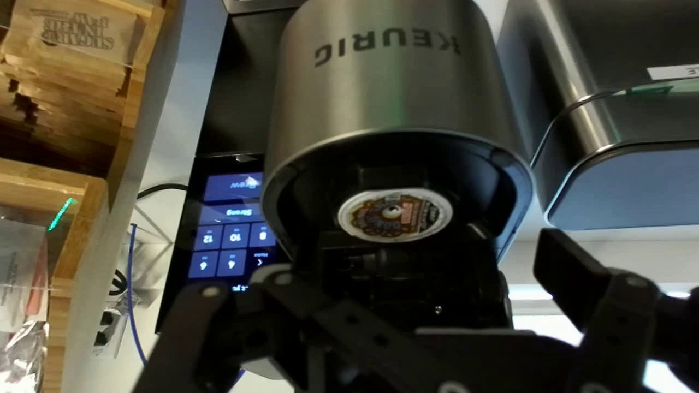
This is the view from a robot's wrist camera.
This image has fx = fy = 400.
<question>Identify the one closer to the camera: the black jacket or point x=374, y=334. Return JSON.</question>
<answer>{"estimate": null}</answer>
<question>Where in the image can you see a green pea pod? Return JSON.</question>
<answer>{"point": null}</answer>
<question>Give the pixel coordinates of the coffee pod. Return JSON.</question>
<answer>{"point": [396, 214]}</answer>
